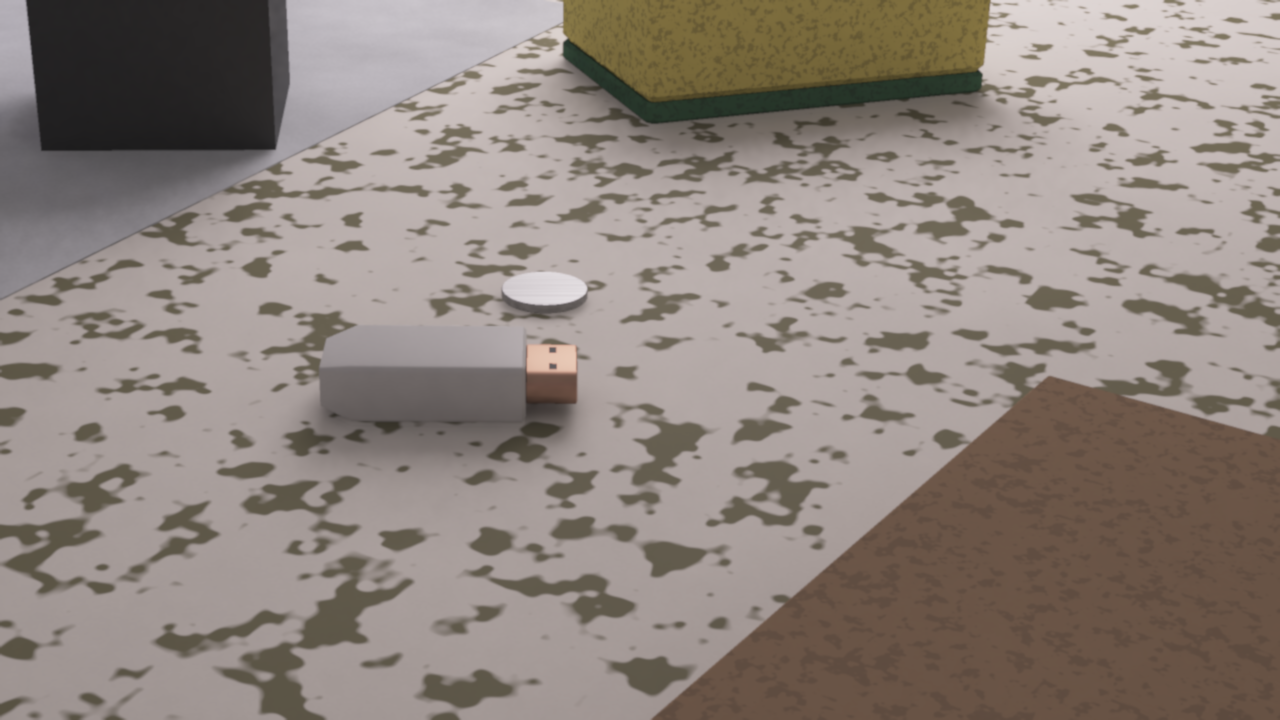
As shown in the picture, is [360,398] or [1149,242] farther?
[1149,242]

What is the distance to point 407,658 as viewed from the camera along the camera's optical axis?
0.980ft

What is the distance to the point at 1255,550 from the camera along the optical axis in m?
0.293

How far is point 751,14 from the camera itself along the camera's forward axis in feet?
1.754

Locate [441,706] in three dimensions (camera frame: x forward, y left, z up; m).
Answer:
(0.288, 0.029, -0.051)

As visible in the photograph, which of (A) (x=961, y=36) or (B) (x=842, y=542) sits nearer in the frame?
(B) (x=842, y=542)

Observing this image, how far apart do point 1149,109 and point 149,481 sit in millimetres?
332

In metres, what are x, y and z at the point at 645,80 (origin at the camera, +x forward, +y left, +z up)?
(0.533, -0.001, 0.076)

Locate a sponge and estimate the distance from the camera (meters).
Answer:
[773, 53], 0.542 meters

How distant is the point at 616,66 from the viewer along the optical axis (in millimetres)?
551

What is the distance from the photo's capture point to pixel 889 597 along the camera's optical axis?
0.910ft

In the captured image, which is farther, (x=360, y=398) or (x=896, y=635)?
(x=360, y=398)

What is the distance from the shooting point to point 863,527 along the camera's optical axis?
0.339 metres

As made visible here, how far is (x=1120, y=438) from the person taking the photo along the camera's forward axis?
325 mm

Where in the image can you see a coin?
(544, 292)

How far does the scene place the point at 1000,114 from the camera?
55.5cm

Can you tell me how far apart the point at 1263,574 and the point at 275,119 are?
0.303 metres

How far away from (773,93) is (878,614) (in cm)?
29.6

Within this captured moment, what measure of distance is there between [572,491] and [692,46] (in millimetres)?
215
